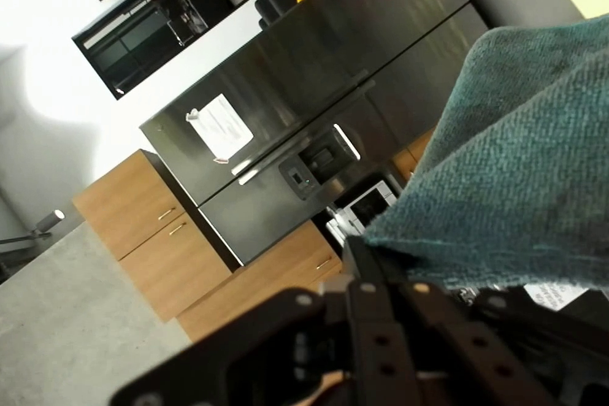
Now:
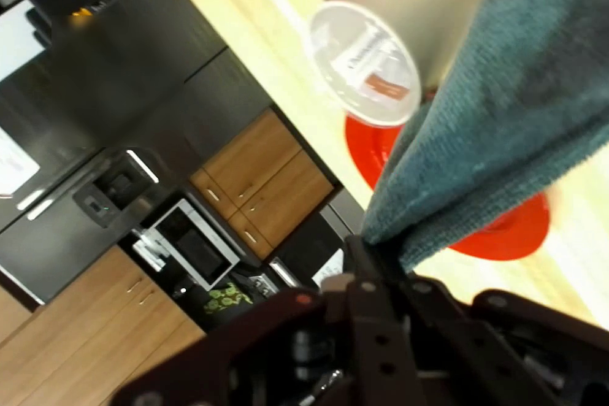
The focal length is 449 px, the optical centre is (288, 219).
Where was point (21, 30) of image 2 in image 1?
[249, 21]
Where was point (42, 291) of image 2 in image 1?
[243, 253]
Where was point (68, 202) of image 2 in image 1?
[274, 171]
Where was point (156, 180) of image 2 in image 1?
[358, 157]
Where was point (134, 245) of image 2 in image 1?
[327, 223]
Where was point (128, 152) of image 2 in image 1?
[334, 126]
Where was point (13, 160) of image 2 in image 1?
[233, 129]
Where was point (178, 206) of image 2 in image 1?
[376, 188]
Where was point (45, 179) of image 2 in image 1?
[257, 148]
